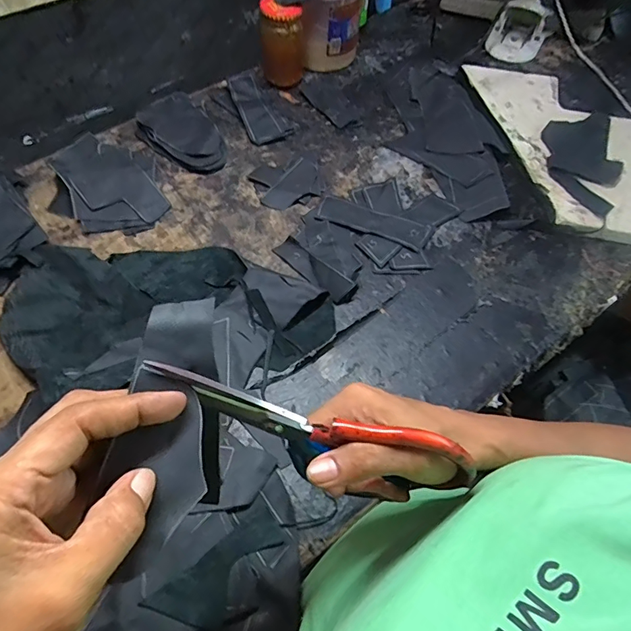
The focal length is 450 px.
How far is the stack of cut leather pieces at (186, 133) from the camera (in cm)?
63.6
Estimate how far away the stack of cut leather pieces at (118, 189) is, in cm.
58.1
